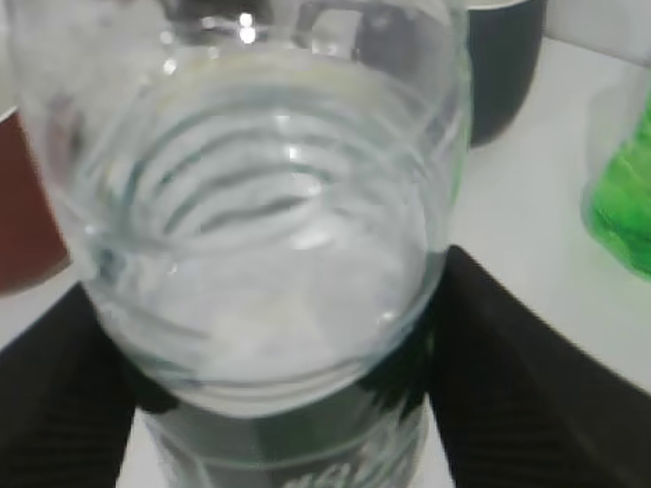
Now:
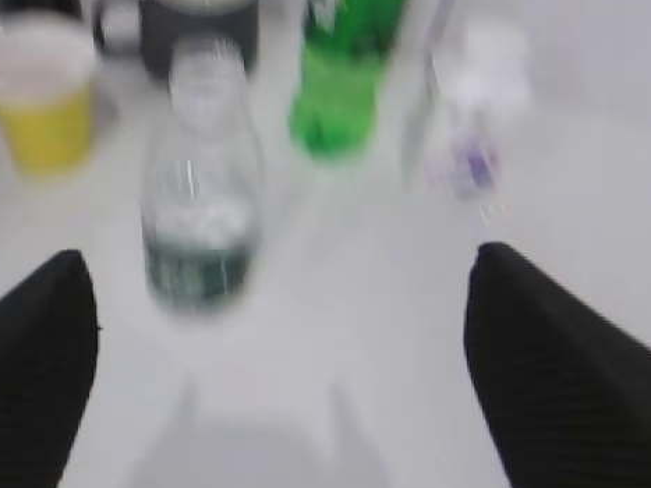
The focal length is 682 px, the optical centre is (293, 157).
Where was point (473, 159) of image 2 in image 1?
out of view
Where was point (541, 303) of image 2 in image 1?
on the gripper
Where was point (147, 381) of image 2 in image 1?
out of view
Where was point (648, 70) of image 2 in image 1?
out of view
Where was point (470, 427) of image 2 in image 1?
out of view
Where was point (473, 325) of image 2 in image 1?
on the gripper
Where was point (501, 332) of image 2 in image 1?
on the gripper
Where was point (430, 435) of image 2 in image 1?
out of view
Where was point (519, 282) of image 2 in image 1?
on the gripper
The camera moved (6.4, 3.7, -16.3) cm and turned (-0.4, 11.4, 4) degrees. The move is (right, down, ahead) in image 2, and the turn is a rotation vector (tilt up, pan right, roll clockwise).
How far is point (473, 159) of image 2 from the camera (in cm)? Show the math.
In image 1: out of view, so can't triangulate
Depth by eye ≈ 41.0 cm
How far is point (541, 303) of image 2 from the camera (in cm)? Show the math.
In image 1: it moves with the camera, so can't triangulate
Depth by eye ≈ 9.5 cm
